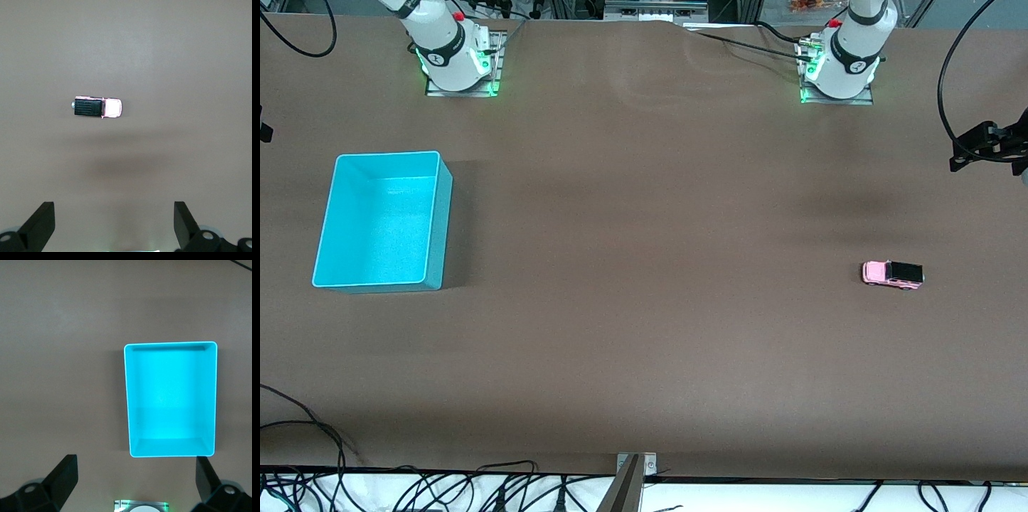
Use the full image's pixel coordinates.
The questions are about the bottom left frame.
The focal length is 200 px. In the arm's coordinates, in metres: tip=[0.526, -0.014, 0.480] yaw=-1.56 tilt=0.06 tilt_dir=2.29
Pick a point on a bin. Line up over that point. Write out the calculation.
Bin: pixel (170, 344)
Where the gripper would land: (154, 381)
Offset right in the picture: about 0.047 m
Offset up in the picture: about 0.110 m
Picture right, in the arm's axes = (cos(yaw), sin(yaw)) = (cos(-1.56), sin(-1.56)) = (0.011, -1.000)
Picture up, in the arm's axes = (-sin(yaw), cos(yaw)) = (1.000, 0.011)
Move = offset right * picture right + offset up * picture up = 0.047 * (0.011, -1.000) + 0.110 * (1.000, 0.011) = (0.111, -0.046) m
Target = tip + move = (0.526, -0.014) + (0.111, -0.046) = (0.637, -0.060) m
Length of the move = sqrt(0.111^2 + (-0.046)^2) = 0.120 m
Already lined up (within 0.02 m)? 0.120 >= 0.02, so no
